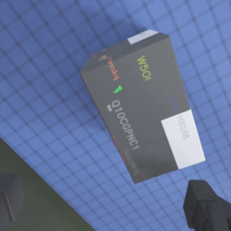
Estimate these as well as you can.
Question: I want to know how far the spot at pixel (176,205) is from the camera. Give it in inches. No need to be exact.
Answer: Roughly 8in.

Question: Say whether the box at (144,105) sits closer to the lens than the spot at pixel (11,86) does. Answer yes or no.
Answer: Yes.

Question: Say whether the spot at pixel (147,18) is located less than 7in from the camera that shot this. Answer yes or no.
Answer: Yes.

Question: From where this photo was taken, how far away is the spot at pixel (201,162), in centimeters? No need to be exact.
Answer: 19cm from the camera.

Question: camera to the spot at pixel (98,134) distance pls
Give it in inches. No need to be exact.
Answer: Somewhere near 7in.

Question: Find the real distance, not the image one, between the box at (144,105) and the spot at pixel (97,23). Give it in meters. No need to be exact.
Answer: Approximately 0.07m.

